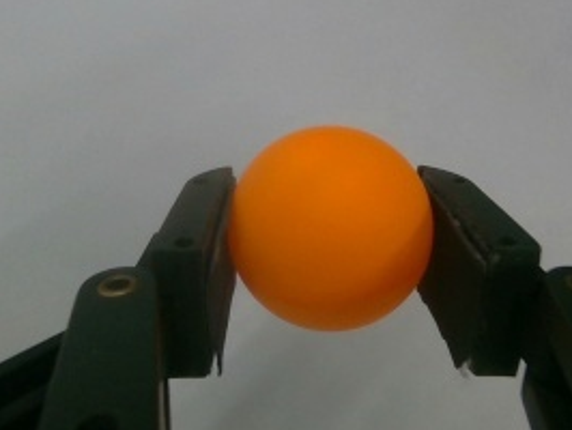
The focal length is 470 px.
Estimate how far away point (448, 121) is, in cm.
24.0
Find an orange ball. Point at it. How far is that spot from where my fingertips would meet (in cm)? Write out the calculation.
Where the fingertips would meet: pixel (319, 207), depth ≈ 11.4 cm
Orange ball: pixel (332, 228), depth ≈ 7.0 cm
Ahead = object depth - fingertip depth = 7.0 - 11.4 = -4.4 cm
Right of the fingertips ≈ -0.2 cm
Down from the fingertips ≈ 0.0 cm
Total distance = sqrt(ahead^2 + right^2 + down^2) = sqrt((-4.4)^2 + (-0.2)^2 + 0.0^2) = 4.4 cm
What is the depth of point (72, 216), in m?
0.177
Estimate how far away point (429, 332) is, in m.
0.182
